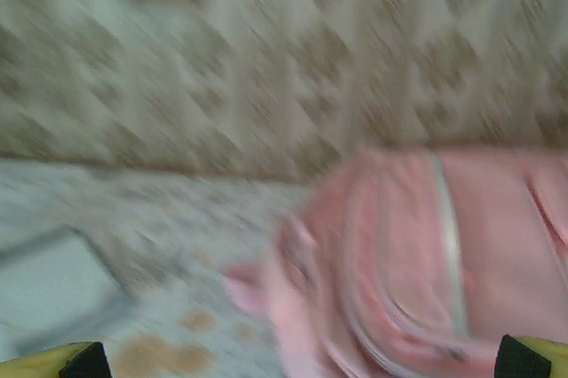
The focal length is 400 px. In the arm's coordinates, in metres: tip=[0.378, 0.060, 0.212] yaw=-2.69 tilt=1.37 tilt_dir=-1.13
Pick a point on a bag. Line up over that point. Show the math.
Bag: at (447, 299)
Going straight down, the gripper lands: below the picture
Error right in the picture ≈ 0.107 m
Error up in the picture ≈ 0.131 m
Picture right, in the arm's axes = (cos(yaw), sin(yaw)) = (cos(-2.69), sin(-2.69)) = (-0.900, -0.436)
Picture up, in the arm's axes = (-sin(yaw), cos(yaw)) = (0.436, -0.900)
Move = error right × picture right + error up × picture up = 0.107 × (-0.900, -0.436) + 0.131 × (0.436, -0.900) = (-0.039, -0.165) m
New position = tip + move = (0.378, 0.060) + (-0.039, -0.165) = (0.339, -0.105) m
Length of the move = √((-0.039)² + (-0.165)²) = 0.170 m
Lined up before the move (within 0.02 m)? 0.170 ≥ 0.02, so no
